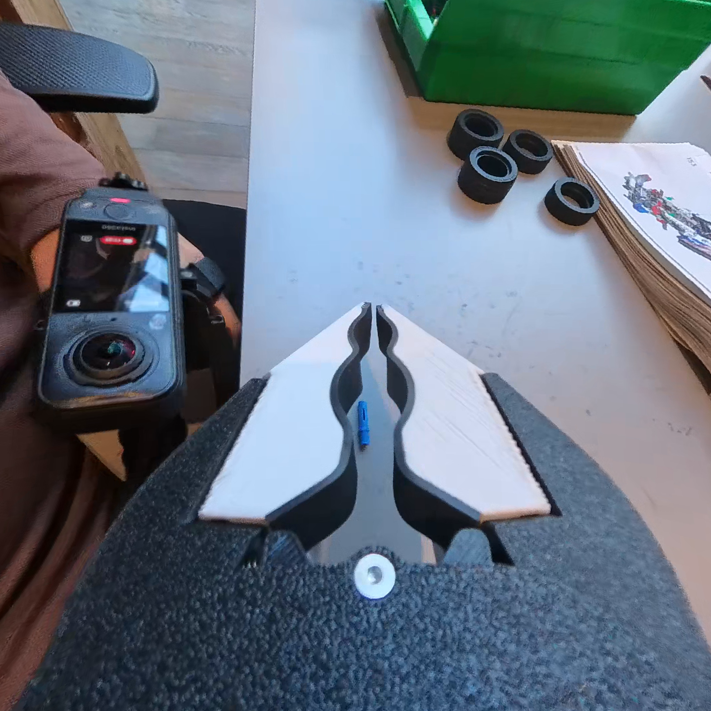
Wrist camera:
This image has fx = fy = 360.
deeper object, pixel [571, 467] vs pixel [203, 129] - pixel [203, 129]
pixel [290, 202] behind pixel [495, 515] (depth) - 19.7 centimetres
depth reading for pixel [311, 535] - 7.2 centimetres
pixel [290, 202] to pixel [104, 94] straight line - 19.8 centimetres
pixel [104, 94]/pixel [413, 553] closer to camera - pixel [413, 553]
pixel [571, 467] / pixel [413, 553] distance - 13.2 centimetres
